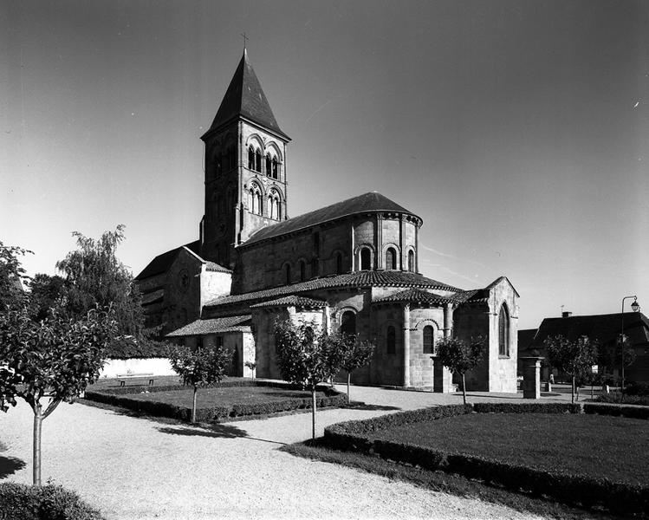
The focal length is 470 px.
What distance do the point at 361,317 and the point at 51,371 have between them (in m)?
24.6

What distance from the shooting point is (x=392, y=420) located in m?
15.9

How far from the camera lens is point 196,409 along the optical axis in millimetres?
16719

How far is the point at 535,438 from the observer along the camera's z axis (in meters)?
14.3

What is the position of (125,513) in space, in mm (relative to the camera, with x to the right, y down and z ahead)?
(-3503, 4455, 8234)

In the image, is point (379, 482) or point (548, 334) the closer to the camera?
point (379, 482)

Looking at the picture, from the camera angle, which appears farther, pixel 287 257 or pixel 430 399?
pixel 287 257

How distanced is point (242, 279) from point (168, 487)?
37646 millimetres

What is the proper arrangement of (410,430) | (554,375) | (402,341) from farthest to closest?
(554,375) → (402,341) → (410,430)

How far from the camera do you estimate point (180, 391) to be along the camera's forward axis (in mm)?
26297

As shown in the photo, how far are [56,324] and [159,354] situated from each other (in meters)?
31.9

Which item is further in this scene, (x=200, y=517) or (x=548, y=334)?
(x=548, y=334)

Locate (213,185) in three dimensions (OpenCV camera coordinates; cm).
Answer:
(-1239, -827, 5231)

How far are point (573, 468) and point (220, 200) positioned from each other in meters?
45.7

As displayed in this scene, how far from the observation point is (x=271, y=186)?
51719 mm

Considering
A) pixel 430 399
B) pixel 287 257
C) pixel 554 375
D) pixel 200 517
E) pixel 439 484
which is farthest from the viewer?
pixel 554 375

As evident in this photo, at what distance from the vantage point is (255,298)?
39500 mm

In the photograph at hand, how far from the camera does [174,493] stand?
9.16 meters

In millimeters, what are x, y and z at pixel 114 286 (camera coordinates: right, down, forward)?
(-17725, 2234, 39594)

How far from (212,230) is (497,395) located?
3469cm

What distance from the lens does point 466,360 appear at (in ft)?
68.0

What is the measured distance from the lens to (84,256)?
131 ft

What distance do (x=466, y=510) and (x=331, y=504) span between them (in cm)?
246
